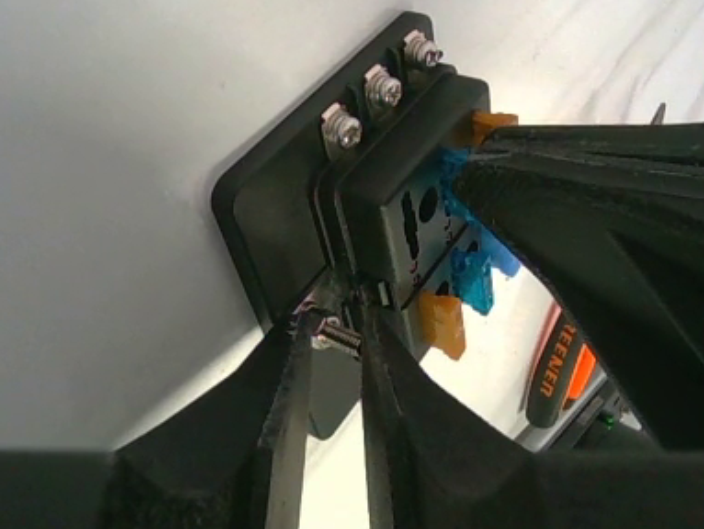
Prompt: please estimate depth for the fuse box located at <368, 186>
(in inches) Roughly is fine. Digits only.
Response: 5

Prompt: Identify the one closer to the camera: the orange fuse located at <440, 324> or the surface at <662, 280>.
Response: surface at <662, 280>

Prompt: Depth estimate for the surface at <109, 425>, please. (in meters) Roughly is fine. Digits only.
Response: 0.13

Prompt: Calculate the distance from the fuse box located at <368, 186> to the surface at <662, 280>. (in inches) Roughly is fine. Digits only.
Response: 2

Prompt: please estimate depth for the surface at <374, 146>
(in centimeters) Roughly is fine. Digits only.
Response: 15

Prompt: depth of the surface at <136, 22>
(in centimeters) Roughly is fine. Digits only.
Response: 10

